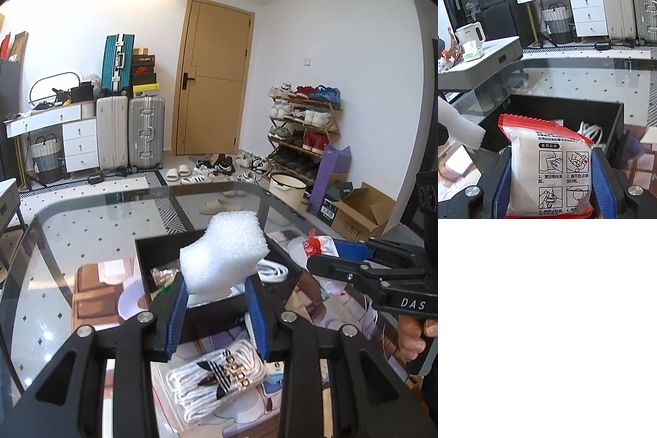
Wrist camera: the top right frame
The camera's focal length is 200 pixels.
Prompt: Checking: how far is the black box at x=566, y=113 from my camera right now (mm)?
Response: Maybe 285 millimetres.

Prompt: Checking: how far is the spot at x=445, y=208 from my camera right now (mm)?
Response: Maybe 72 millimetres.

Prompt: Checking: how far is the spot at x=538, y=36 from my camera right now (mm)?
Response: Maybe 2548 millimetres.

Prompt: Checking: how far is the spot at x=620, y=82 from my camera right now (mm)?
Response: Maybe 447 millimetres.

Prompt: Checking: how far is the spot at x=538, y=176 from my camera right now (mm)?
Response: Maybe 102 millimetres.

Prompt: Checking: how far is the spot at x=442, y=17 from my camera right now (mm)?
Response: Maybe 2785 millimetres.

